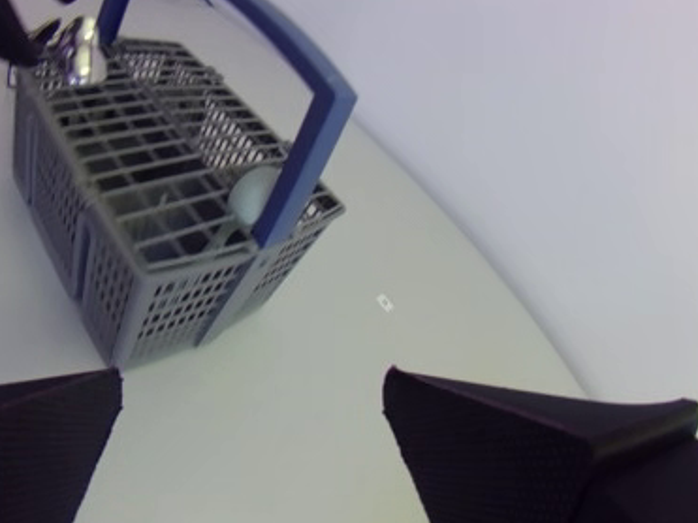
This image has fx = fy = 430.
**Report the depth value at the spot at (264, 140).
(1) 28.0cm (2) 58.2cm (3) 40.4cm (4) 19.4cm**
(1)

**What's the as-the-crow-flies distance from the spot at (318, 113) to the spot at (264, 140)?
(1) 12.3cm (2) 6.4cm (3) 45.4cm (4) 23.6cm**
(1)

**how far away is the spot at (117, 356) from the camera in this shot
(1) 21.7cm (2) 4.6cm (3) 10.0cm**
(1)

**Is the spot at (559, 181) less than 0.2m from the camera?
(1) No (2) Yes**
(1)

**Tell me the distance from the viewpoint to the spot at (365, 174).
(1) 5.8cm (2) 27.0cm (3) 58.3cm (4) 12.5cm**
(3)

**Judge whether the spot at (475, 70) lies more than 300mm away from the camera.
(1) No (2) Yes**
(2)

